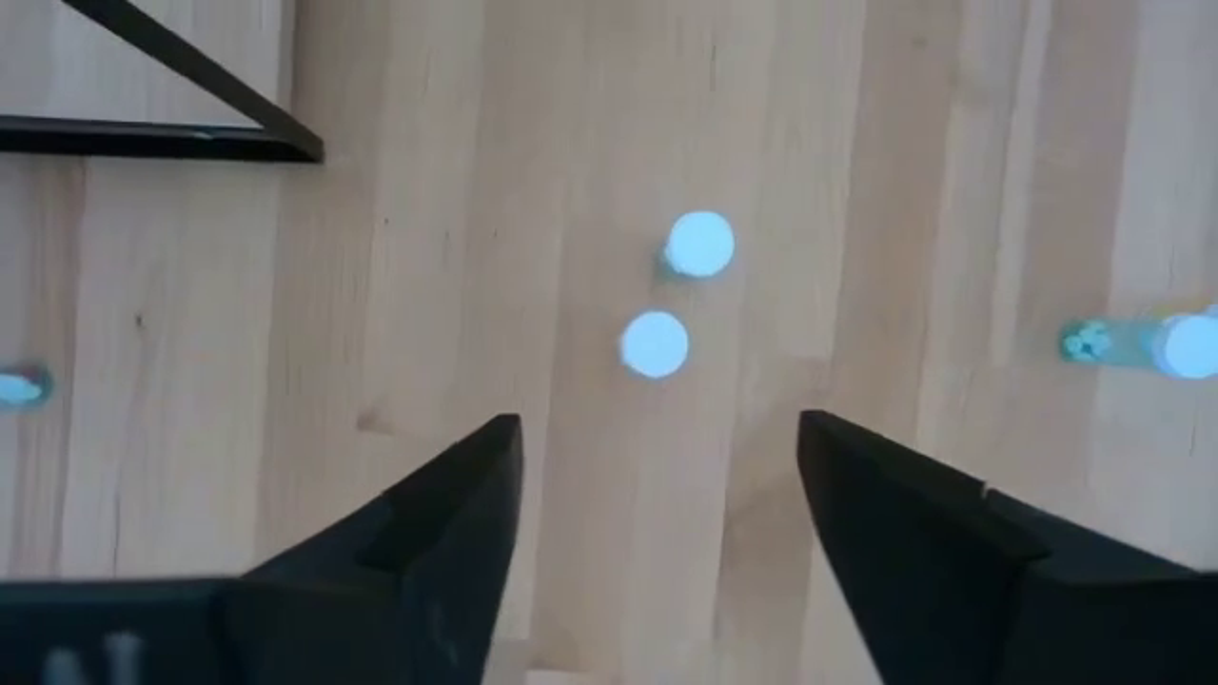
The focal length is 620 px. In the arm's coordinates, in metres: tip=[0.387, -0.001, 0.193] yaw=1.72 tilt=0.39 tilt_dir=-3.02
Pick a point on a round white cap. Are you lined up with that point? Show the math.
Round white cap: at (653, 339)
Where the gripper would land: (623, 385)
Error right in the image ≈ 0.010 m
Error up in the image ≈ 0.022 m
Image right, in the arm's axes = (cos(yaw), sin(yaw)) = (cos(1.72), sin(1.72)) = (-0.149, 0.989)
Image up, in the arm's axes = (-sin(yaw), cos(yaw)) = (-0.989, -0.149)
Move = error right × image right + error up × image up = 0.010 × (-0.149, 0.989) + 0.022 × (-0.989, -0.149) = (-0.023, 0.007) m
Target = tip + move = (0.387, -0.001) + (-0.023, 0.007) = (0.364, 0.006) m
Length of the move = √((-0.023)² + 0.007²) = 0.024 m
Lined up (within 0.02 m)? 0.024 ≥ 0.02, so no
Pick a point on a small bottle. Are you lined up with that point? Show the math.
Small bottle: at (1169, 345)
Where the gripper would land: (623, 385)
Error right in the image ≈ 0.227 m
Error up in the image ≈ 0.019 m
Image right, in the arm's axes = (cos(yaw), sin(yaw)) = (cos(1.72), sin(1.72)) = (-0.149, 0.989)
Image up, in the arm's axes = (-sin(yaw), cos(yaw)) = (-0.989, -0.149)
Move = error right × image right + error up × image up = 0.227 × (-0.149, 0.989) + 0.019 × (-0.989, -0.149) = (-0.053, 0.222) m
Target = tip + move = (0.387, -0.001) + (-0.053, 0.222) = (0.334, 0.221) m
Length of the move = √((-0.053)² + 0.222²) = 0.228 m
Lined up (within 0.02 m)? 0.228 ≥ 0.02, so no
